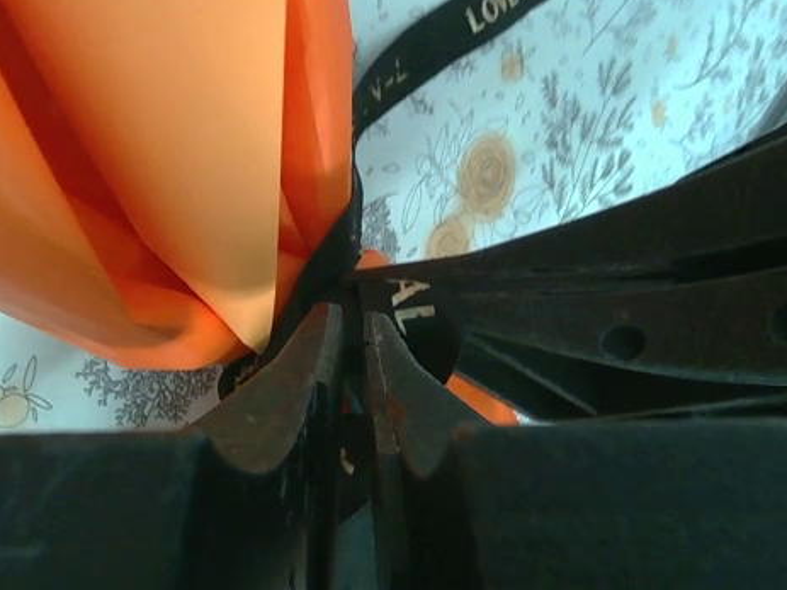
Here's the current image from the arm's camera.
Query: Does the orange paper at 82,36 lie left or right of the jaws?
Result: Left
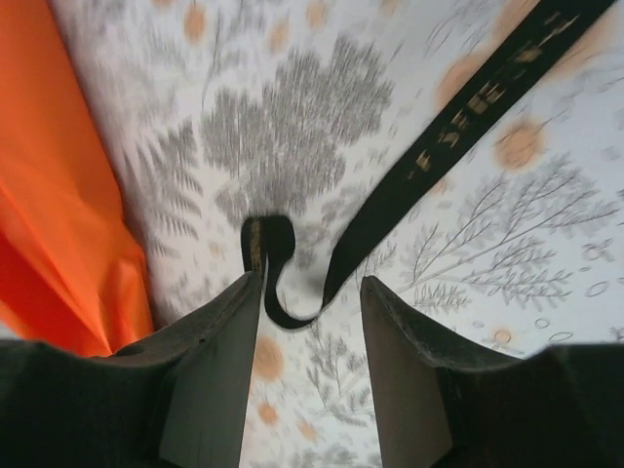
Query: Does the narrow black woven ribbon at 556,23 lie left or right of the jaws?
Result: Right
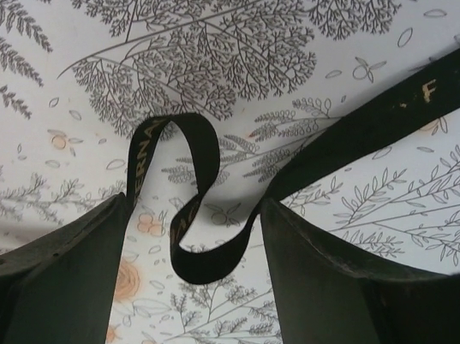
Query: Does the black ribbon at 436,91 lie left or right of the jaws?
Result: Right
